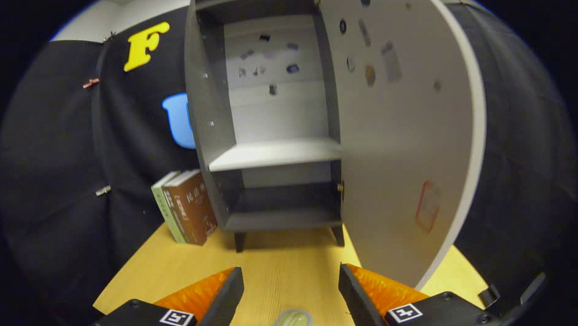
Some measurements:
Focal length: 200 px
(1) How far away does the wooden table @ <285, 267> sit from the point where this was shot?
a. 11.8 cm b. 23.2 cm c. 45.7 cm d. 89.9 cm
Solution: c
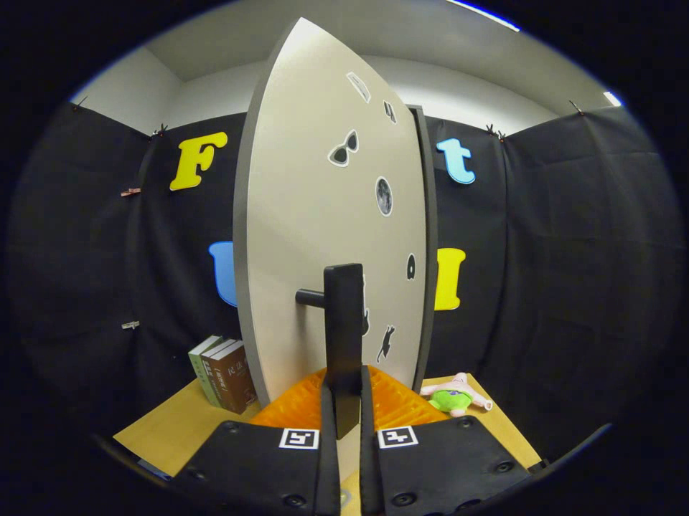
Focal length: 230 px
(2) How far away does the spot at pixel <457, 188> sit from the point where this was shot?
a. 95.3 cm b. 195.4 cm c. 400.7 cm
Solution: a
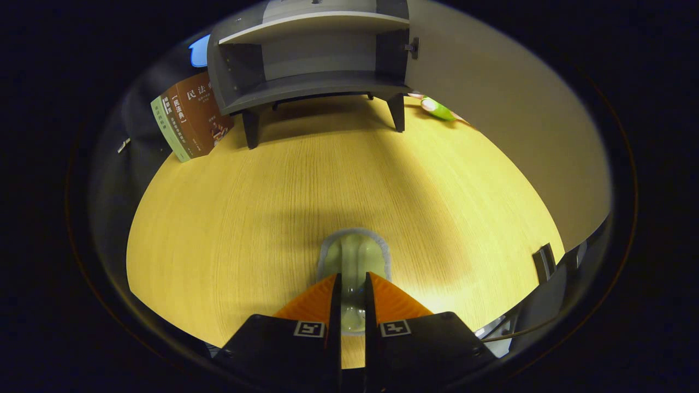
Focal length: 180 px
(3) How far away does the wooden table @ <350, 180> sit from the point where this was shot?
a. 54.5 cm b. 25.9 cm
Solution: b
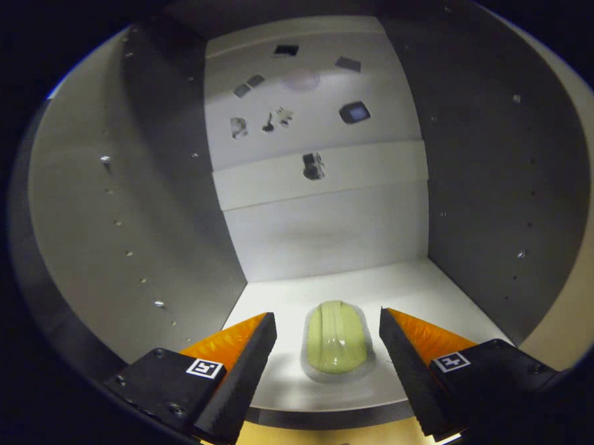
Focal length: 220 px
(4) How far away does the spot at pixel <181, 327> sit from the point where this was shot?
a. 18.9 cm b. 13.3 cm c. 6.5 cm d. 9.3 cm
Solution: a
